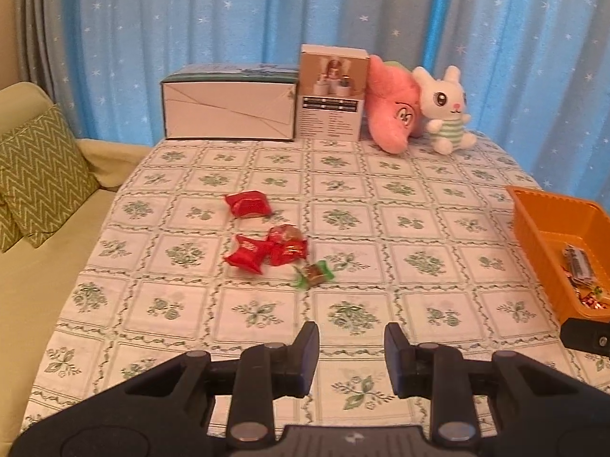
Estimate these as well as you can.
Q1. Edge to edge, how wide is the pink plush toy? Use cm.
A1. Approximately 12cm

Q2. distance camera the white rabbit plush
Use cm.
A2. Approximately 67cm

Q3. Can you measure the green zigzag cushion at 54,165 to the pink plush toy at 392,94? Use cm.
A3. Approximately 108cm

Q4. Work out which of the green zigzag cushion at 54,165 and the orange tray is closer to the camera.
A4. The orange tray

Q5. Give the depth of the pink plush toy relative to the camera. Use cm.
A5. Approximately 70cm

